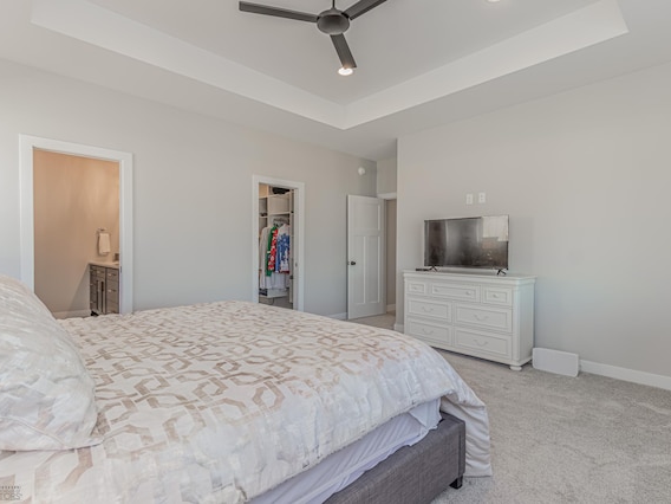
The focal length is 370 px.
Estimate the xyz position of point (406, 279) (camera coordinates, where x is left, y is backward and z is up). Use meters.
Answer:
(-0.81, -4.17, -0.32)

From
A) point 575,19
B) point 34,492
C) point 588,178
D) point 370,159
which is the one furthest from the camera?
point 370,159

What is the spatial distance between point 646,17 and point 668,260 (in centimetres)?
181

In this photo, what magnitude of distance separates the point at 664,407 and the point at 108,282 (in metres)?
5.62

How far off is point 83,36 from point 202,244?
2.06m

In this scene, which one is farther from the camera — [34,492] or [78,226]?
[78,226]

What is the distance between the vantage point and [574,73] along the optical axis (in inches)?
124

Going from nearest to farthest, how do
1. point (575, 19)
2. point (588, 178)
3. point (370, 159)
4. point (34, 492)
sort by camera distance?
point (34, 492) < point (575, 19) < point (588, 178) < point (370, 159)

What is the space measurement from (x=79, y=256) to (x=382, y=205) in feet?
15.4

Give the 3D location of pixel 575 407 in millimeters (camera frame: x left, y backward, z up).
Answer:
(-1678, -2588, -1085)

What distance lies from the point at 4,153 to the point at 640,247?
17.0 feet

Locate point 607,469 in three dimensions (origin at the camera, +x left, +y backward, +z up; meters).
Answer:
(-1.37, -1.87, -1.09)

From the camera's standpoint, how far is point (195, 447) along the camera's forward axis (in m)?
0.86

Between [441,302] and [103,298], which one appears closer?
[441,302]

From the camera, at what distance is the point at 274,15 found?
8.12 ft

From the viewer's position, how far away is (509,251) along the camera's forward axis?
12.7ft

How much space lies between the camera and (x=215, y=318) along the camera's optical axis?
7.12 feet

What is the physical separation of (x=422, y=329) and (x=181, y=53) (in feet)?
11.5

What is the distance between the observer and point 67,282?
530 centimetres

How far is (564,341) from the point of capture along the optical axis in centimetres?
351

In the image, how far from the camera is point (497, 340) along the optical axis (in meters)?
3.47

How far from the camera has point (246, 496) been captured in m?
0.89

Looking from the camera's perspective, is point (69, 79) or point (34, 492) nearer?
point (34, 492)
